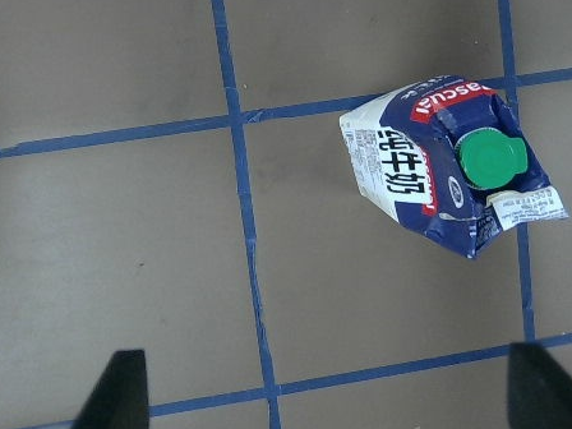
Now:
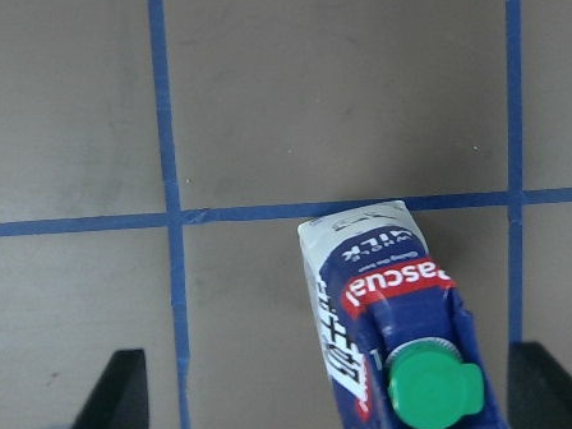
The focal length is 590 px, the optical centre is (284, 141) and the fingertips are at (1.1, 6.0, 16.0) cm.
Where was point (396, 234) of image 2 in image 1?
[441, 76]
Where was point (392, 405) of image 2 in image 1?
[464, 172]
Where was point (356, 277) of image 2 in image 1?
[422, 98]
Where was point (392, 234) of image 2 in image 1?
[438, 77]
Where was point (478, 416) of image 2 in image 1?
[525, 174]
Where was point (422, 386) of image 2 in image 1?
[484, 155]
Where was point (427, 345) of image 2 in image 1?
[482, 131]
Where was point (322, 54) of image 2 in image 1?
out of view
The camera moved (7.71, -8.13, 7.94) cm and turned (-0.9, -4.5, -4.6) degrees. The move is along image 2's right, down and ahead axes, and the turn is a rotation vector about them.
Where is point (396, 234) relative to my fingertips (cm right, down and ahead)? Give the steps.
In image 1: (441, 76)
Lens distortion: small
With the camera's turn undone = (441, 76) rotated by (0.9, 4.5, 4.6) degrees = (497, 80)
Disparity in y = 80 − 234 = -154 px
Pixels from centre = 80 − 141 = -61 px
Depth = (focal length × move down − pixels from centre × move ahead) / disparity = (590 × (-8.13) − (-61) × 7.94) / (-154) = (-4796.7 − (-484.34)) / (-154) = -4312.36 / (-154) = 28.0 cm
Right of the camera = (x − centre x) × depth / focal length = (396 − 284) × 28.0 / 590 = 5.3 cm
Down from the camera = (y − centre y) × depth / focal length = (234 − 141) × 28.0 / 590 = 4.4 cm
From the fingertips = (right, down, depth) − fingertips = (5.3, 4.4, 28.0) − (1.1, 6.0, 16.0) = (4.2, -1.6, 12.0) cm
Between the fingers? no
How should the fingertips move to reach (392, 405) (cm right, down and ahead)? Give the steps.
In image 1: (464, 172)
Lens distortion: small
With the camera's turn undone = (464, 172) rotated by (0.9, 4.5, 4.6) degrees = (513, 180)
Disparity in y = 180 − 405 = -225 px
Pixels from centre = 180 − 141 = 39 px
Depth = (focal length × move down − pixels from centre × move ahead) / disparity = (590 × (-8.13) − 39 × 7.94) / (-225) = (-4796.7 − 309.66) / (-225) = -5106.36 / (-225) = 22.7 cm
Right of the camera = (x − centre x) × depth / focal length = (392 − 284) × 22.7 / 590 = 4.2 cm
Down from the camera = (y − centre y) × depth / focal length = (405 − 141) × 22.7 / 590 = 10.2 cm
From the fingertips = (right, down, depth) − fingertips = (4.2, 10.2, 22.7) − (1.1, 6.0, 16.0) = (3.1, 4.2, 6.7) cm
Between the fingers? no
